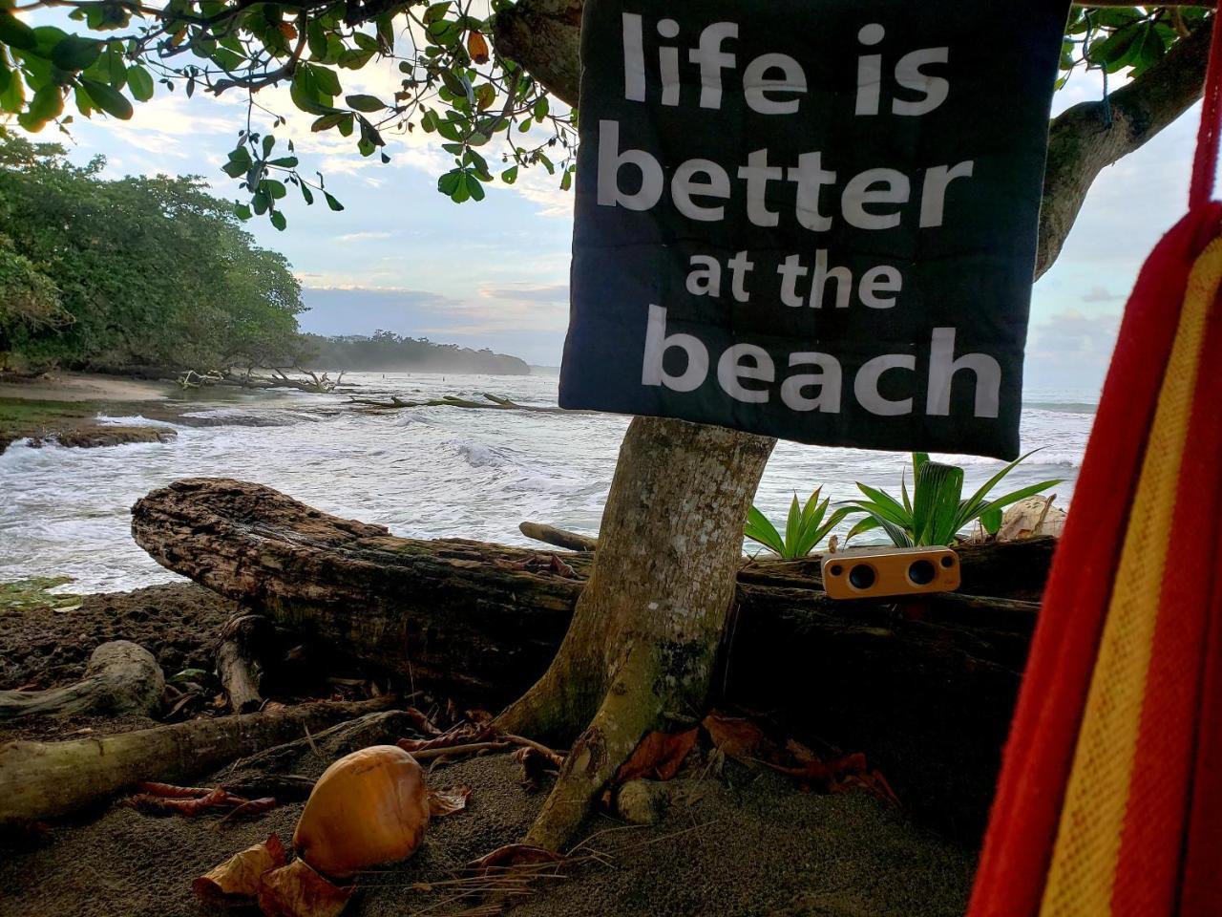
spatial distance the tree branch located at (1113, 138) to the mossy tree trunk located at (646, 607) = 5 feet
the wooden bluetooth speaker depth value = 5 feet
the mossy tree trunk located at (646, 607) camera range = 5 feet
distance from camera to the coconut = 4 feet
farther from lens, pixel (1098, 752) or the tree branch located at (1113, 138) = The tree branch located at (1113, 138)
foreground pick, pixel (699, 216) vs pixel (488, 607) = Pixel (699, 216)
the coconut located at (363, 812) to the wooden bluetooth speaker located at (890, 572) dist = 3 feet
